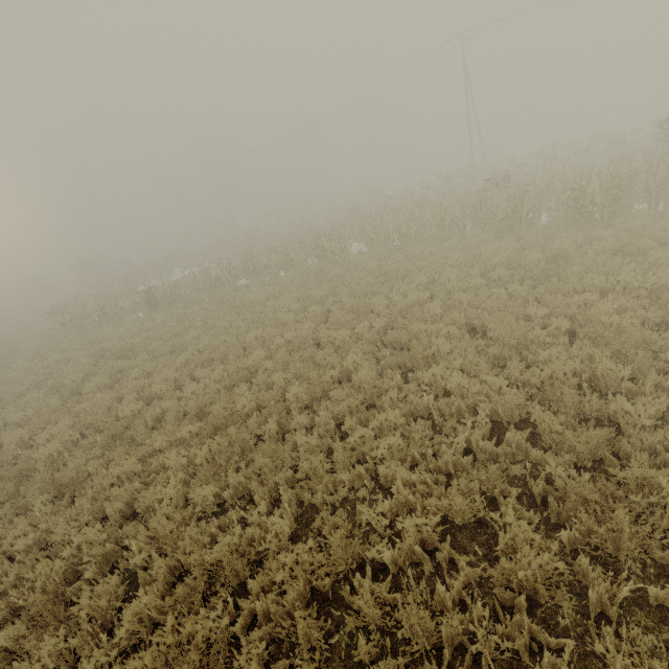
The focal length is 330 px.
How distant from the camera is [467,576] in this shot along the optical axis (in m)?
3.76

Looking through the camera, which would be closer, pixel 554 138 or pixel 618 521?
pixel 618 521

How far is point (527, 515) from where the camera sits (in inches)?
160

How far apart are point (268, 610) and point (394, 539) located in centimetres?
173

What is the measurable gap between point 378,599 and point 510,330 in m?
5.35

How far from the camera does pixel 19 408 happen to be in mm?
11398

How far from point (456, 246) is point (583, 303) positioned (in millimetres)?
6925

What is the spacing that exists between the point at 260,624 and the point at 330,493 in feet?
6.12

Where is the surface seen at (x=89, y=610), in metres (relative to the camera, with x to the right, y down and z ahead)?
(-3.08, 3.48, 4.21)

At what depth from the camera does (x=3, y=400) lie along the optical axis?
40.9ft

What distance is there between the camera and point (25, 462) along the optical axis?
8.17 meters

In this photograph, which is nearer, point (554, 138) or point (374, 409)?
point (374, 409)

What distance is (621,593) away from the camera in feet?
10.2

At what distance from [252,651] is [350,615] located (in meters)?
1.10

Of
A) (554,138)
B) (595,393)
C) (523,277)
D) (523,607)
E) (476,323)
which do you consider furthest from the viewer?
(554,138)

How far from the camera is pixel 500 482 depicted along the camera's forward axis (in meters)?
4.32

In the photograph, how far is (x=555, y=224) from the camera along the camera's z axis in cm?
1318

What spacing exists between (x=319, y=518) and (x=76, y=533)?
3.86 meters

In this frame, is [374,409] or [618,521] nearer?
[618,521]

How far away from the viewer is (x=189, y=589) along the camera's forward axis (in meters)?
4.19

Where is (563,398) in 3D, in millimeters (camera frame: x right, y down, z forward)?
(3548, 994, 5172)

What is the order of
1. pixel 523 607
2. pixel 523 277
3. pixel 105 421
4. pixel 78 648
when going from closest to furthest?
pixel 523 607
pixel 78 648
pixel 105 421
pixel 523 277
